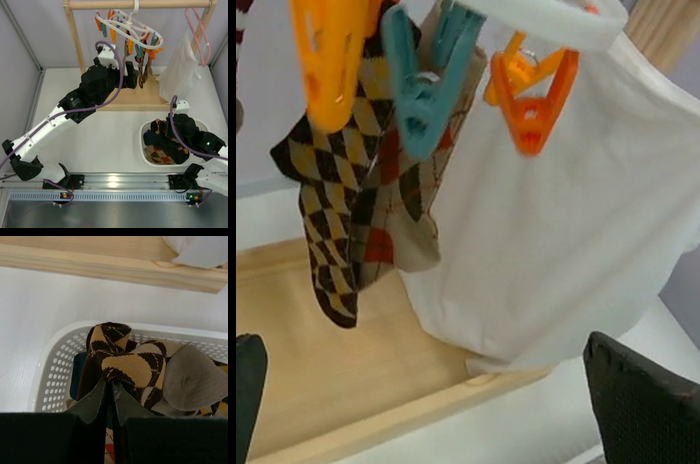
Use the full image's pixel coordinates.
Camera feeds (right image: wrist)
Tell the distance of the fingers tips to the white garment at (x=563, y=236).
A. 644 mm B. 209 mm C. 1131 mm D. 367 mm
D. 367 mm
